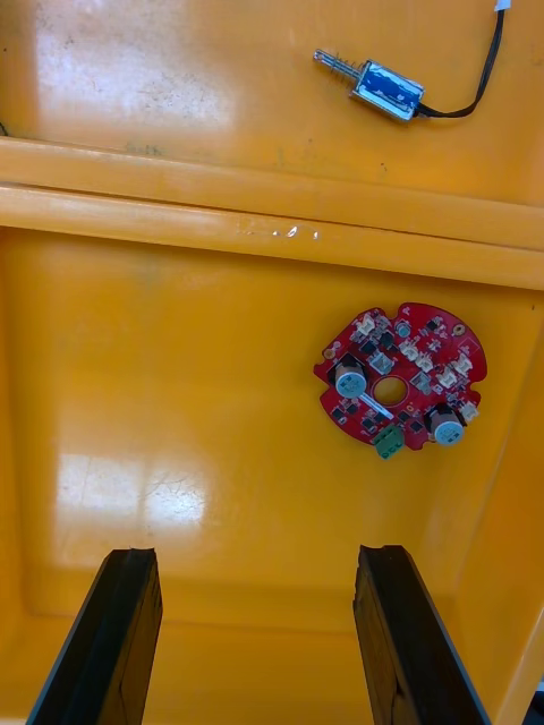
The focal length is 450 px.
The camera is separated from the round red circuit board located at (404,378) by 24.6 cm.
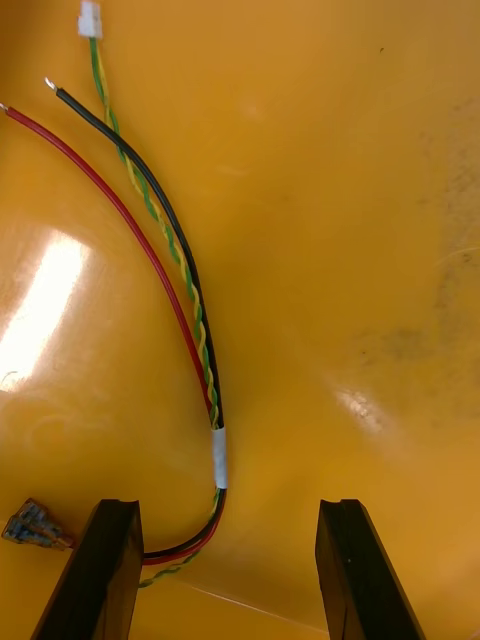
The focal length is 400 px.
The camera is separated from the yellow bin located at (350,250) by 10.4 cm.
